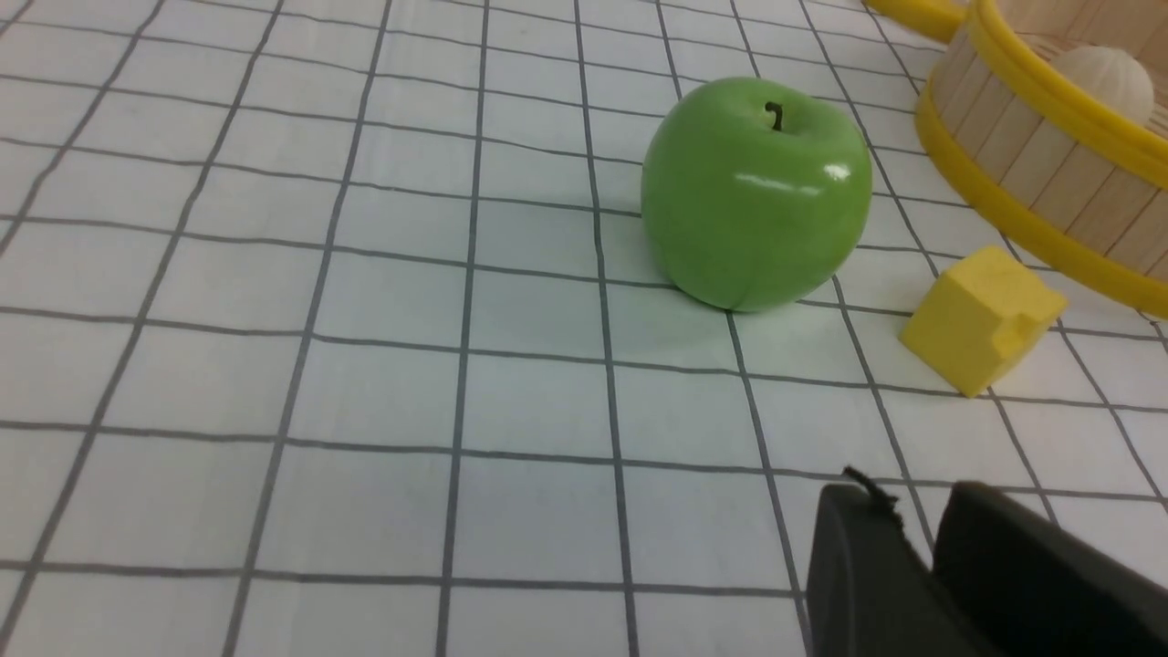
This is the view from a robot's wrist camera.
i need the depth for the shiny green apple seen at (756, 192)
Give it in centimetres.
25.5 cm
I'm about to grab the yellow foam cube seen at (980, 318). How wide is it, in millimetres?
40 mm
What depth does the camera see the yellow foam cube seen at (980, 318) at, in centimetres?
28.1 cm
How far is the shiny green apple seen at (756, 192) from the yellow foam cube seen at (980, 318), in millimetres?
94 mm
